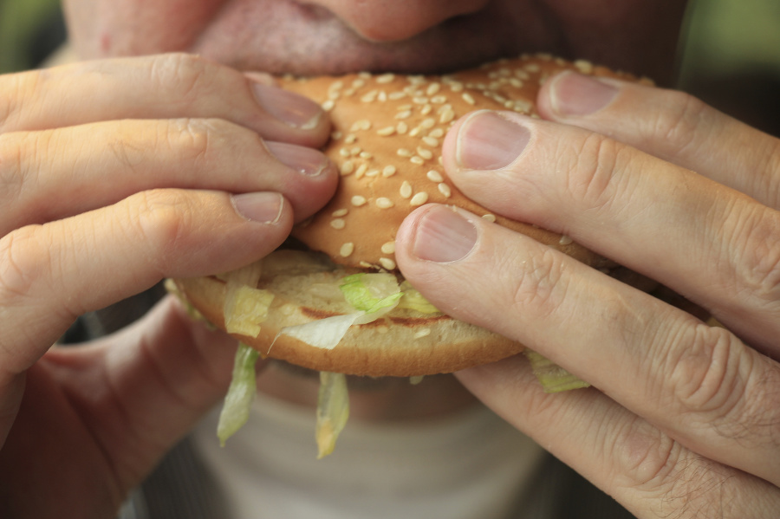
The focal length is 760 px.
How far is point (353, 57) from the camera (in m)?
0.176
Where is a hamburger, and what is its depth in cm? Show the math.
Location: (360, 228)
Endpoints: (288, 360), (496, 61)
Apparent size = sqrt((496 - 288)^2 + (360 - 61)^2) = 364 px
True size ≈ 7.1 cm
Depth = focal length * true size / apparent size = 760 * 7.1 / 364 = 14.8 cm
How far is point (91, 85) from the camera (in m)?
0.147
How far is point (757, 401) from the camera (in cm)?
13.8
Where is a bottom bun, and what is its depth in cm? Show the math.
Location: (361, 341)
Endpoints: (174, 282), (517, 352)
Apparent size = sqrt((517 - 174)^2 + (352 - 282)^2) = 350 px
True size ≈ 6.7 cm
Depth = focal length * true size / apparent size = 760 * 6.7 / 350 = 14.5 cm
